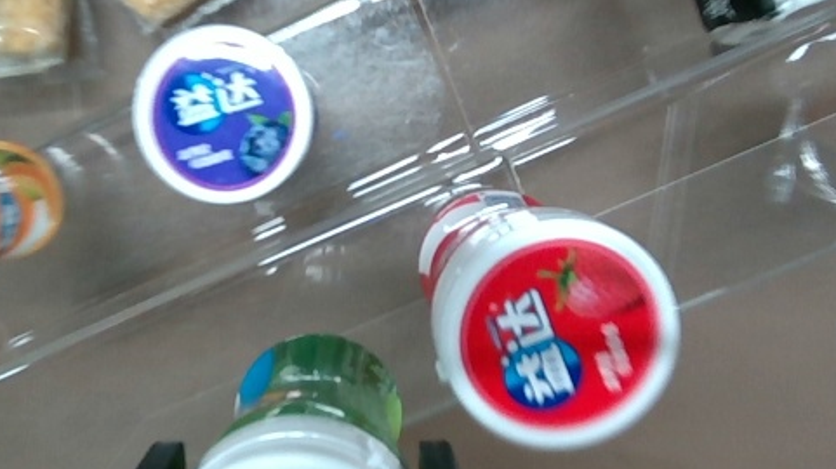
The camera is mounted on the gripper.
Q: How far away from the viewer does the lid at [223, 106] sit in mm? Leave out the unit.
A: 207
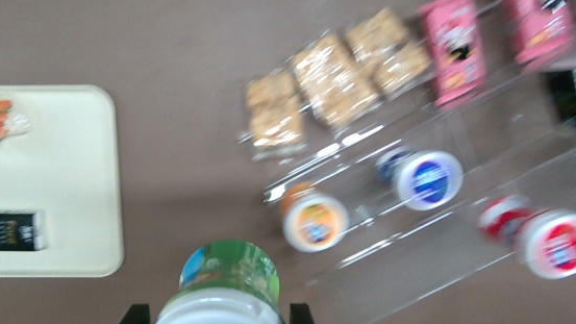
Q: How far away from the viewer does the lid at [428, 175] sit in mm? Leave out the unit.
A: 387
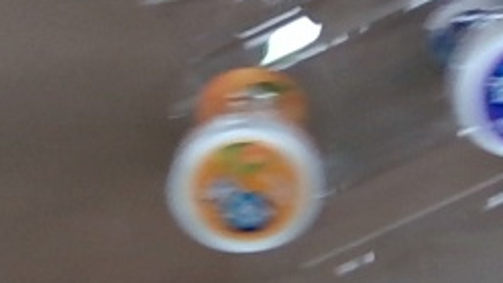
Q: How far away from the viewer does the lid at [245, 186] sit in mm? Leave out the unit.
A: 307
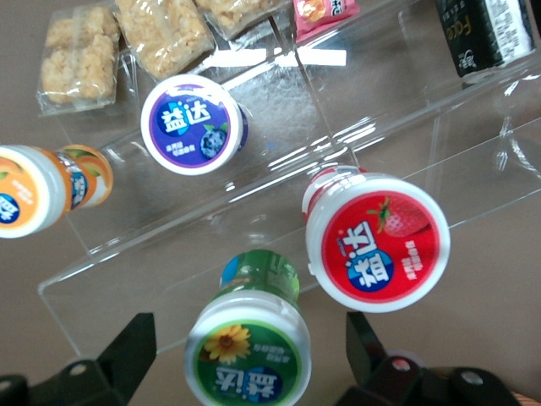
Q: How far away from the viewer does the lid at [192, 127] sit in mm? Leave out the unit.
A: 179
